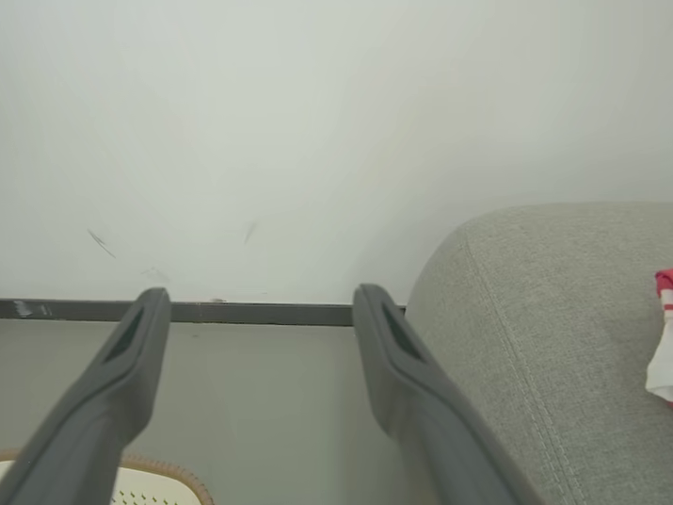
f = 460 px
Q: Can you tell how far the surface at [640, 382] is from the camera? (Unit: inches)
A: 11.0
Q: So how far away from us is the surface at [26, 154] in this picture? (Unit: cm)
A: 65.2
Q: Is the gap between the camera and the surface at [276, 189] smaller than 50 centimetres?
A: No.
